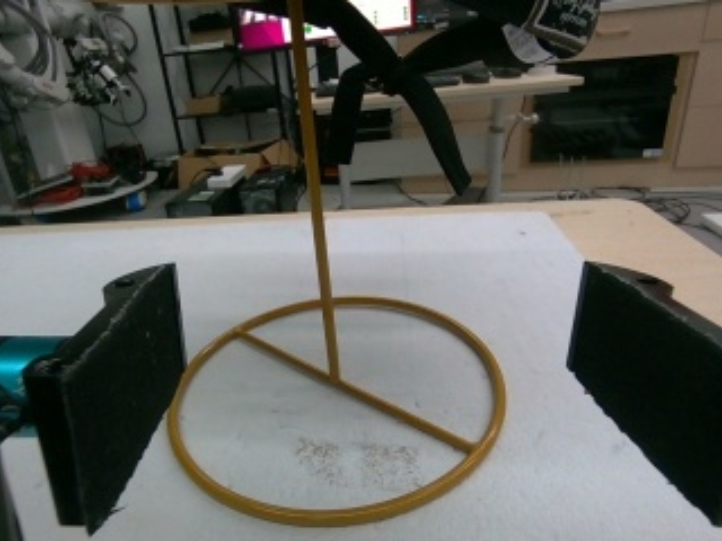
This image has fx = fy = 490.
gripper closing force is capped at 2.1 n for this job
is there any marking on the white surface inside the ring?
yes, there are patches of small brownish specks on it.
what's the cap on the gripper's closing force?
the closing force is capped at 2.1 n.
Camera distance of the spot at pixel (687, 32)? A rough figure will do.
About 224 cm
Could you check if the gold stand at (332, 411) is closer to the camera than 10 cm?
No
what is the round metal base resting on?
the white tabletop
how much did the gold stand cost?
can't tell from the photo
